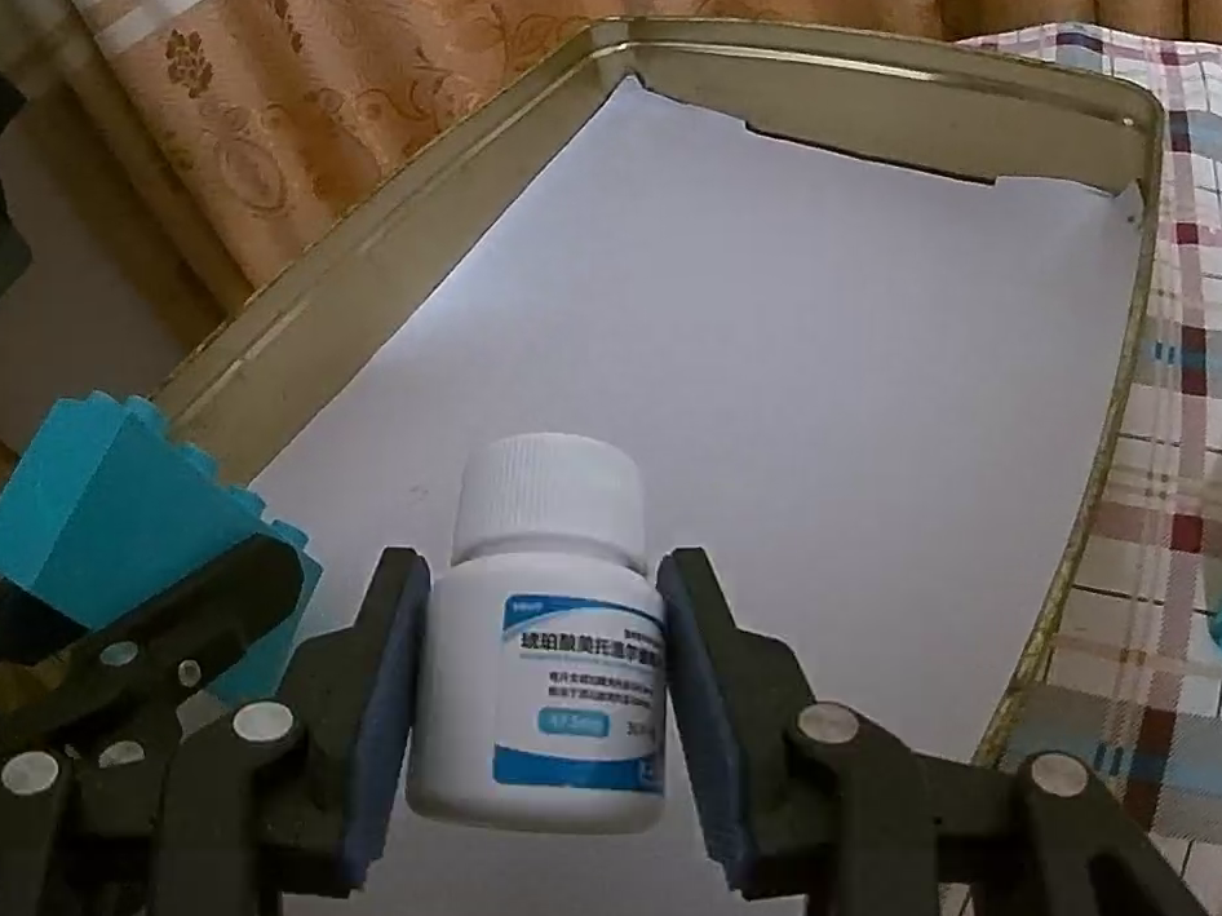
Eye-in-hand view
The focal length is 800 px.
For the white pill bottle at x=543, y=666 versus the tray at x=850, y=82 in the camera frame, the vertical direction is down.
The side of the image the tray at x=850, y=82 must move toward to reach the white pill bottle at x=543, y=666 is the left.
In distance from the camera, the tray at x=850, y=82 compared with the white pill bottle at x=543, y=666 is farther.
